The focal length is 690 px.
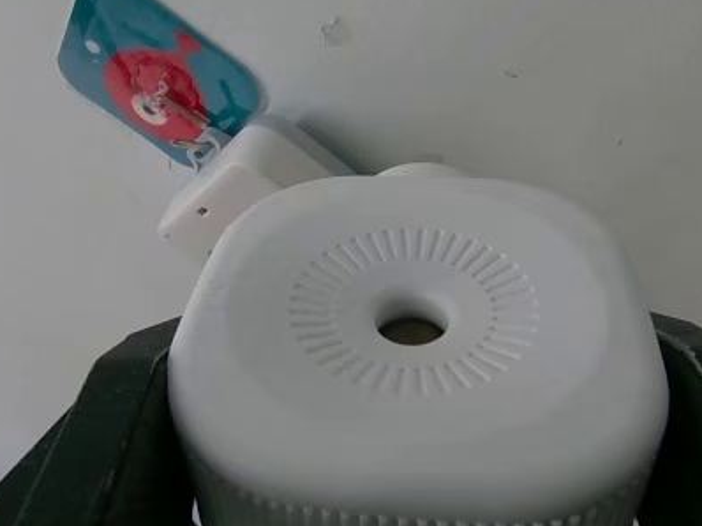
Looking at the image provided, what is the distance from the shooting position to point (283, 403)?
0.231 feet

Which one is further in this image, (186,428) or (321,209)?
(321,209)

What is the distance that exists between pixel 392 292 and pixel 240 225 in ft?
0.076

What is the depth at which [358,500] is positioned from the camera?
6.5 centimetres

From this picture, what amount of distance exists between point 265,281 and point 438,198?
0.027 m

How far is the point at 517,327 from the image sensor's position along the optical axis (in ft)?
0.257

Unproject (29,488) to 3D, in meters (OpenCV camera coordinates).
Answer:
(-0.029, 0.020, 0.062)

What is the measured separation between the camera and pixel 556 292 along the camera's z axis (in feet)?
0.265

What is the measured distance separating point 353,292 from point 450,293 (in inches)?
0.46

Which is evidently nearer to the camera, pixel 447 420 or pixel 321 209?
pixel 447 420

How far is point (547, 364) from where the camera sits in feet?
0.241

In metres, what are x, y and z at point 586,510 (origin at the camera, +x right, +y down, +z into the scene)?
(0.022, 0.024, 0.066)

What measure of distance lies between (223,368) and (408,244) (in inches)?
1.17

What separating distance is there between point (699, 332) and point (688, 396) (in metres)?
0.010

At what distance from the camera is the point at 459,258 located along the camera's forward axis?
0.088m

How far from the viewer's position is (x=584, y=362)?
7.3cm

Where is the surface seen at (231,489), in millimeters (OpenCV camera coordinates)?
(-12, 23, 69)

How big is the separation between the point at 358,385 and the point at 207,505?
0.069 ft

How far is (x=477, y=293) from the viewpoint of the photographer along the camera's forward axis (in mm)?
84

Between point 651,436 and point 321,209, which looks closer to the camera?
point 651,436

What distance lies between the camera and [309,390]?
0.072 m
